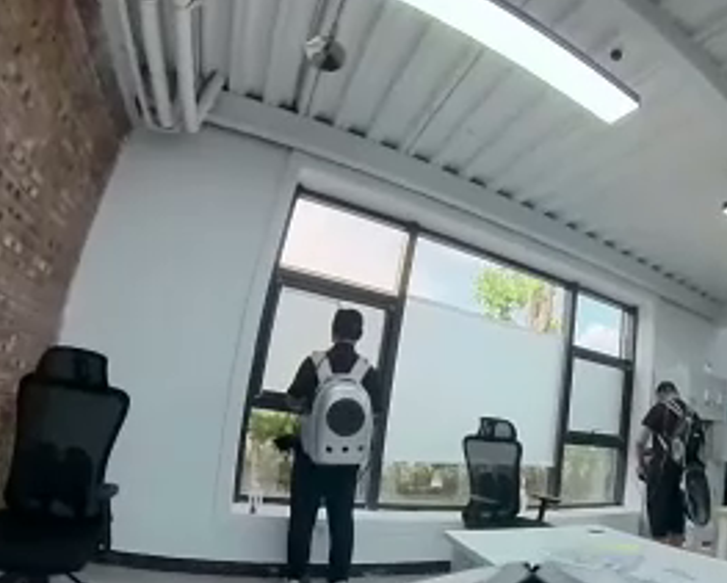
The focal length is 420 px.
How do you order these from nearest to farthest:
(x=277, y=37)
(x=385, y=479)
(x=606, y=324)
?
(x=277, y=37)
(x=385, y=479)
(x=606, y=324)

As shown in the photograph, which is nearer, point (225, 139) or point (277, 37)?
point (277, 37)

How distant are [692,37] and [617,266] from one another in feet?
7.84

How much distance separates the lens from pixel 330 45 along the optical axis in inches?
69.85

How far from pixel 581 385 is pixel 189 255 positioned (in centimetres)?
334.5

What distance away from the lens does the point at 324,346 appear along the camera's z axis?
9.855 ft

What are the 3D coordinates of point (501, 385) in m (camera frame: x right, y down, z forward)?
(1.110, 0.770, 3.242)

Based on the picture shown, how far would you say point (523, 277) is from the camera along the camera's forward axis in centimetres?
355.0

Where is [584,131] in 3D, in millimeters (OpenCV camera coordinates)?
(1246, -1022, 2225)

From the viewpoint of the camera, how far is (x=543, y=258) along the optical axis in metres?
3.31

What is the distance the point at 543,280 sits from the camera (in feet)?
11.79

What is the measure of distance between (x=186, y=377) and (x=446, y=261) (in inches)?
80.81

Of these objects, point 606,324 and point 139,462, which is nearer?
point 139,462

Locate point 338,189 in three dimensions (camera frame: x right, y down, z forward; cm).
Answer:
(-18.9, -72.4, 309.6)

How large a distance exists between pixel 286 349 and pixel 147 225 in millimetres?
1159

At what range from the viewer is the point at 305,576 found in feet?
6.76

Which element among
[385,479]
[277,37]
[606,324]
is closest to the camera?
[277,37]

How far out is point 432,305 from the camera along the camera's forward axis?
325.9 cm

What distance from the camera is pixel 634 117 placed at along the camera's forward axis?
77.28 inches

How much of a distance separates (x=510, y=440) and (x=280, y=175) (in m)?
2.42

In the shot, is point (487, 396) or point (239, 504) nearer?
point (239, 504)

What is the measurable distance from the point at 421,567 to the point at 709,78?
10.936 ft

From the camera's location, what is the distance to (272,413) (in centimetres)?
280.3
